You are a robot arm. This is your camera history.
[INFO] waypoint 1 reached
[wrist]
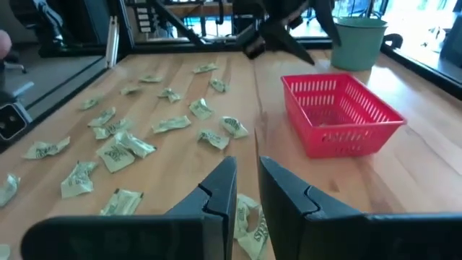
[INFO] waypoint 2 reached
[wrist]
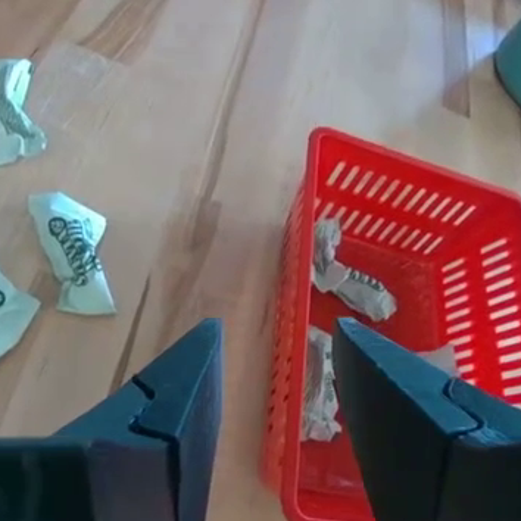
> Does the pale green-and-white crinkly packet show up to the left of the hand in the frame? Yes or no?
yes
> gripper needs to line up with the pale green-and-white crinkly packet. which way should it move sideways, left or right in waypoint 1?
left
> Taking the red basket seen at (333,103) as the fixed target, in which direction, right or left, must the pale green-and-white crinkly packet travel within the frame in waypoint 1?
right
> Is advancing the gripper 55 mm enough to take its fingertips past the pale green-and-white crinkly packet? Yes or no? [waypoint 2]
no
